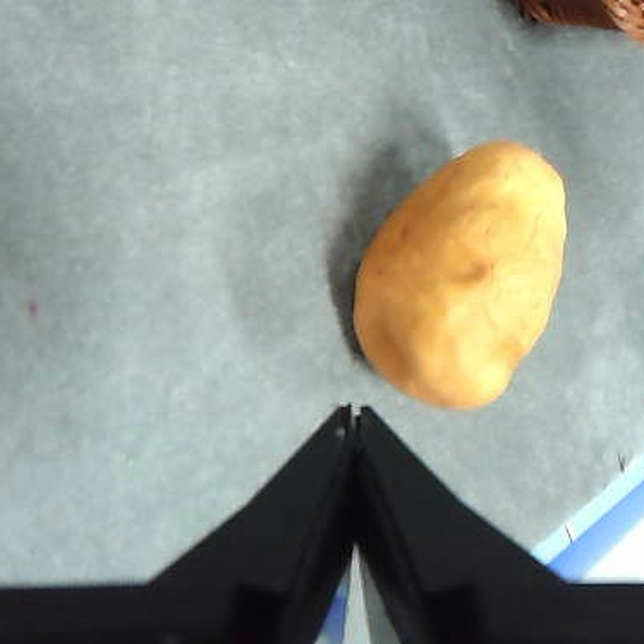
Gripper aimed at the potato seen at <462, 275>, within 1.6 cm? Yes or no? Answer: no
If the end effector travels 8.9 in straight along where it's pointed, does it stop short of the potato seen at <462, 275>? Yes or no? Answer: no
